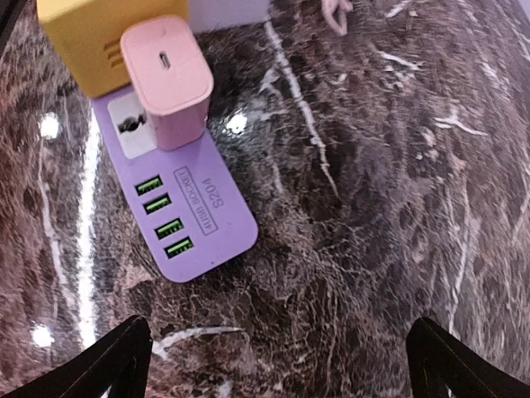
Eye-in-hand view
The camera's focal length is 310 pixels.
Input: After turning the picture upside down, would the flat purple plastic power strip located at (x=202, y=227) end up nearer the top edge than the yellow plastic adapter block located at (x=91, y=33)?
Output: yes
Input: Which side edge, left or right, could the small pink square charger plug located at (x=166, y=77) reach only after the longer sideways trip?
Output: right
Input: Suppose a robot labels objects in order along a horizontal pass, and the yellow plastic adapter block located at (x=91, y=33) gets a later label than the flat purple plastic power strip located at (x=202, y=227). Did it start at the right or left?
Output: right
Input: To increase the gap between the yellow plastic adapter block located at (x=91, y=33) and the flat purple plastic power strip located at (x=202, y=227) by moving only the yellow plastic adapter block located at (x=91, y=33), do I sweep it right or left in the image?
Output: left
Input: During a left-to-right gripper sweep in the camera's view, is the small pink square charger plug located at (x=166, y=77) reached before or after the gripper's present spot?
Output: before
